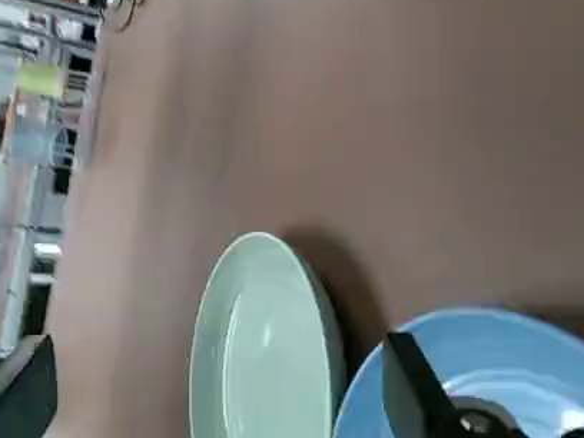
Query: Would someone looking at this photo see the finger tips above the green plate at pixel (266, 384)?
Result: Yes.
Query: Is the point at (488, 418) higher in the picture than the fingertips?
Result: No.
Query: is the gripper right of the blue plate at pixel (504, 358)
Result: no
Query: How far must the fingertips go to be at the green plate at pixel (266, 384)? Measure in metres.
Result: 0.254 m away.
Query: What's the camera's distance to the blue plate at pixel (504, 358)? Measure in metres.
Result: Close to 0.211 m.
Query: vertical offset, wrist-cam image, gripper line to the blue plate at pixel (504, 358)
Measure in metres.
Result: You need 0.034 m down.
